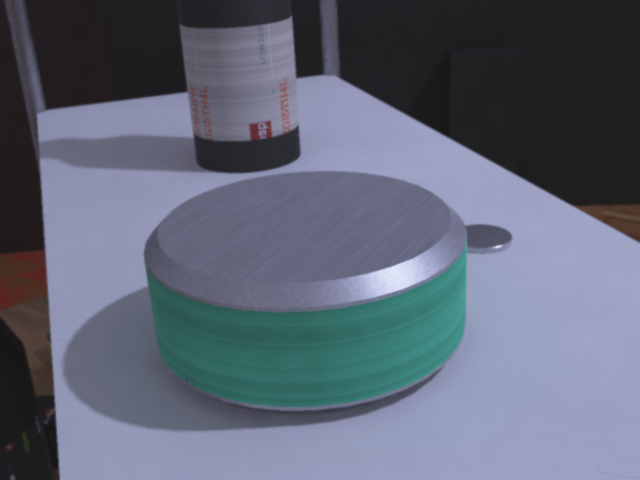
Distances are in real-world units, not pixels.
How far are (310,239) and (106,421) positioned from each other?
0.066m

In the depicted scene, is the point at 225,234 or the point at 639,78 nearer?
the point at 225,234

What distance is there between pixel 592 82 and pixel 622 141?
57 mm

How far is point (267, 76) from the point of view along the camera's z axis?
13.74 inches

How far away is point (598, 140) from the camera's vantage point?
2.191 feet

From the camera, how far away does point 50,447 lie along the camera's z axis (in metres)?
0.624

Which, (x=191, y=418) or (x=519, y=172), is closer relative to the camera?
(x=191, y=418)

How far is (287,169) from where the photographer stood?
0.364m

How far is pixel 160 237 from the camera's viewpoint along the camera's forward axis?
20.8 cm

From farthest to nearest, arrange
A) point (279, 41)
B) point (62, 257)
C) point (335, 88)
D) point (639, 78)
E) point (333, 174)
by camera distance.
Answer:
point (639, 78), point (335, 88), point (279, 41), point (62, 257), point (333, 174)

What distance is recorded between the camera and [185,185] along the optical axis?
352mm

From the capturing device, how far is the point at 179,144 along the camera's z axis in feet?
1.345

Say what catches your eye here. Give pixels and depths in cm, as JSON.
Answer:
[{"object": "coin", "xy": [487, 238], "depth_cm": 27.7}]

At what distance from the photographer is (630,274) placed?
25.1 centimetres

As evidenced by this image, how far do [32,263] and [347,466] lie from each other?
303.4cm

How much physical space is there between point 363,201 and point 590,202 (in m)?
0.515

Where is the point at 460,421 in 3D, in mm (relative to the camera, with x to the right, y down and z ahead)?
(33, 42, 188)

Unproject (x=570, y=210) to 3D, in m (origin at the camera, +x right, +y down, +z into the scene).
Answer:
(0.093, -0.011, 0.301)
